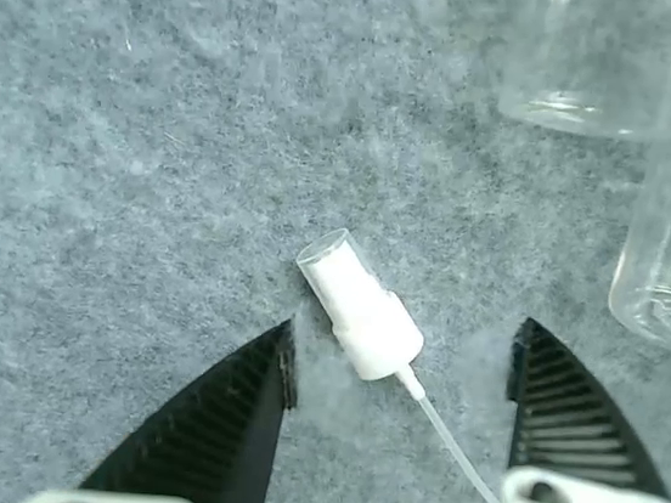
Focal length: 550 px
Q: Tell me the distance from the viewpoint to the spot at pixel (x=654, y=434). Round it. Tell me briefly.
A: About 8 inches.
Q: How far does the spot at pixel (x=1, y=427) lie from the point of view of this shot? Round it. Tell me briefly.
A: Maybe 7 inches.
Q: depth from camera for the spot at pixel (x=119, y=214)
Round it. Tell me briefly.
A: Looks like 6 inches.
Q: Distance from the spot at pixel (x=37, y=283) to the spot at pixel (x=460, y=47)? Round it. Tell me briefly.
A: Close to 6 inches.
